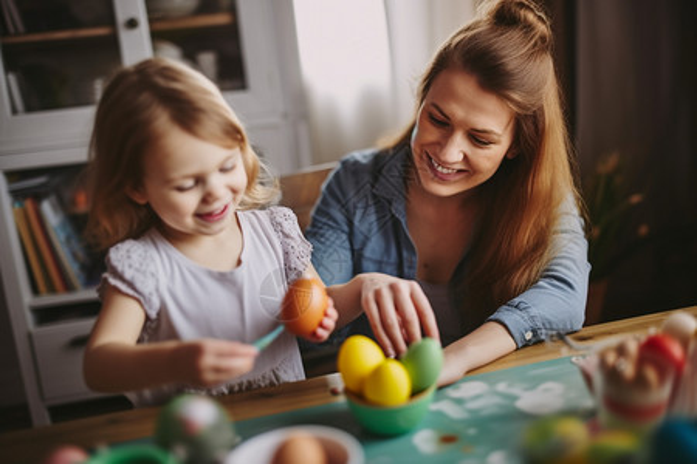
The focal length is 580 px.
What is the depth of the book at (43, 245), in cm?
223.0
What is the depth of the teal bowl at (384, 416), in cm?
70.4
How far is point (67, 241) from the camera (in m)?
2.27
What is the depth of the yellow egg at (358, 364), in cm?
74.0
